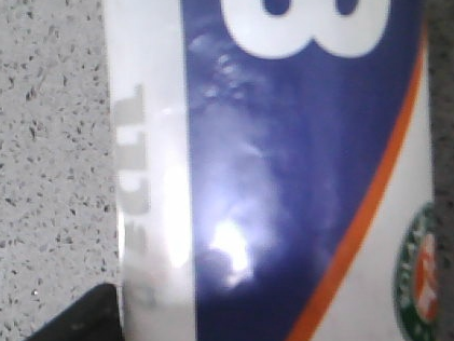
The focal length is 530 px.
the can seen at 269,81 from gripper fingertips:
0.058 metres.
